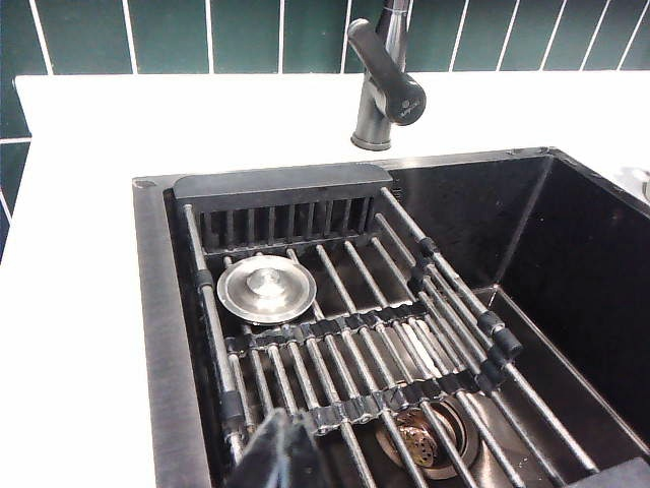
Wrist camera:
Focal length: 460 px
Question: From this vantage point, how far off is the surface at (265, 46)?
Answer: 0.509 meters.

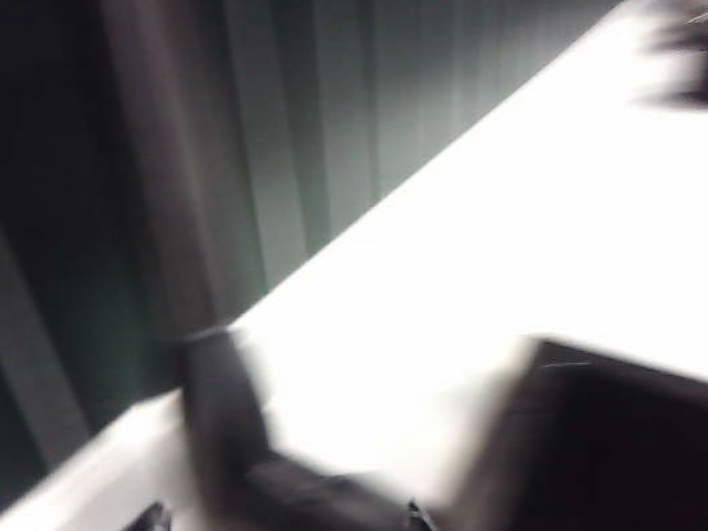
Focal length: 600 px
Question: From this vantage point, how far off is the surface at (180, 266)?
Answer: 0.274 meters.

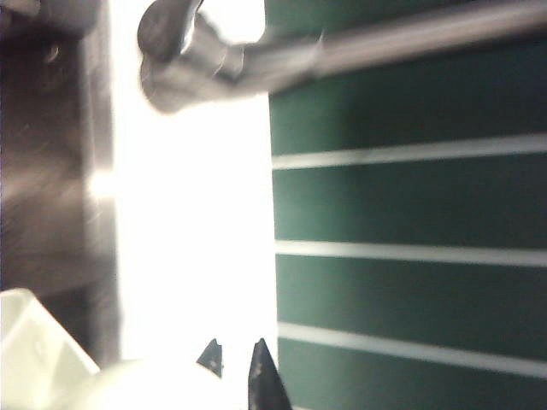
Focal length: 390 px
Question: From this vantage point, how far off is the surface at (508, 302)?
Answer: 0.279 meters.

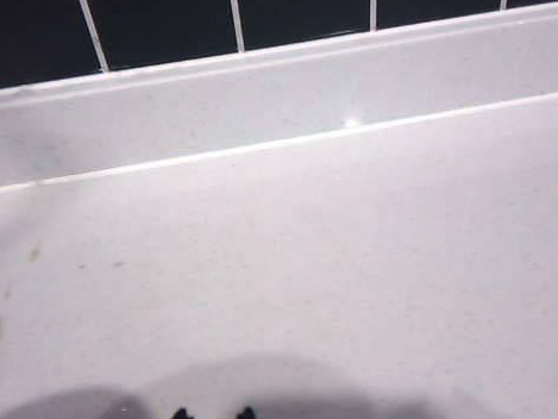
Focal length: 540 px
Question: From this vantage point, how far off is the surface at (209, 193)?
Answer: 0.302 meters.

